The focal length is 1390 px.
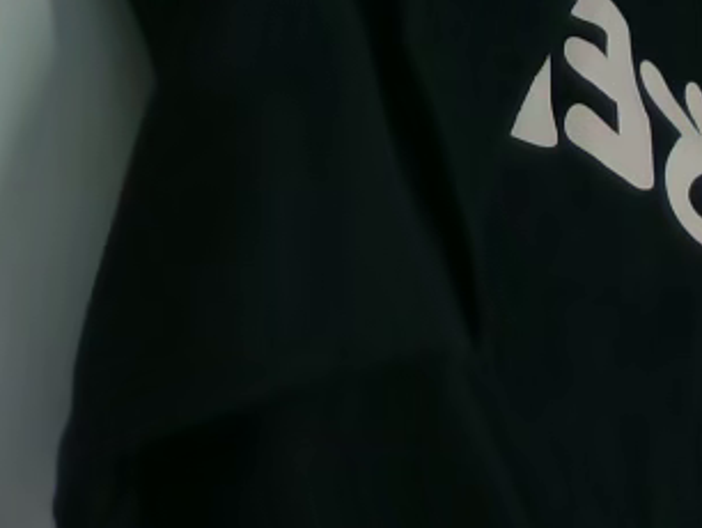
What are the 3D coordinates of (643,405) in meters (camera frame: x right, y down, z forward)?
(0.063, 0.030, 0.315)

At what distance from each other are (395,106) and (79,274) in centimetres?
8.2

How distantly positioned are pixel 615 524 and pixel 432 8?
112mm

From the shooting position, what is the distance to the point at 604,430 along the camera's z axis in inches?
11.90

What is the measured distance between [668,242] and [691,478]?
0.054 m

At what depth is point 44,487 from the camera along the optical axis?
207mm

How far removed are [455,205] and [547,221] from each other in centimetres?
3.4

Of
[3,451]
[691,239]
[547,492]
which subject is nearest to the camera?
[3,451]

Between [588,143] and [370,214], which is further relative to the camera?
[588,143]

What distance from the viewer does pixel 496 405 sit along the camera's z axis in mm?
278

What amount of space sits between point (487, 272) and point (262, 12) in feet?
0.261

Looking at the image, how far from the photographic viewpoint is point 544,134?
309 millimetres

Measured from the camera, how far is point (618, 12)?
355 millimetres

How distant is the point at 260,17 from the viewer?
233 mm

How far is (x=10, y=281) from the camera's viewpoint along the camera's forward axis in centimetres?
21.1

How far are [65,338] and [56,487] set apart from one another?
0.023m

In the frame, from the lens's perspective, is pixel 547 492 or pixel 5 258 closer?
pixel 5 258

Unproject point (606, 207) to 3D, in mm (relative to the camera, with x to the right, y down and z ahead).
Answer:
(57, -13, 319)

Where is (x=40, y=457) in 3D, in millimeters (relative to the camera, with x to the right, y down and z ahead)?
(-46, 29, 207)

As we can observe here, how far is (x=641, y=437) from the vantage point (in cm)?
31.2

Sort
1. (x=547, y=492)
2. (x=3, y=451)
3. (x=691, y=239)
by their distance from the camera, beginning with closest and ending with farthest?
(x=3, y=451) → (x=547, y=492) → (x=691, y=239)

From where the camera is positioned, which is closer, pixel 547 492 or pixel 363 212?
pixel 363 212

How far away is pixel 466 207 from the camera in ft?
0.919
